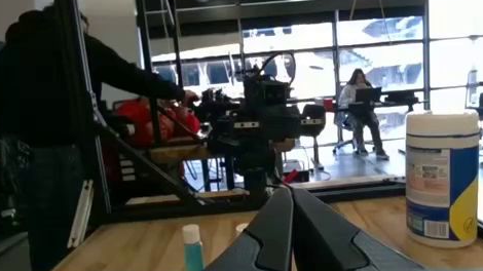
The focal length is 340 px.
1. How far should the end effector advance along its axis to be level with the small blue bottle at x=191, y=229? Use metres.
0.303
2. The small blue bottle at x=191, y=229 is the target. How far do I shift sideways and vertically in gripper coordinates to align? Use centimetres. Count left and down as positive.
11.2, 21.4
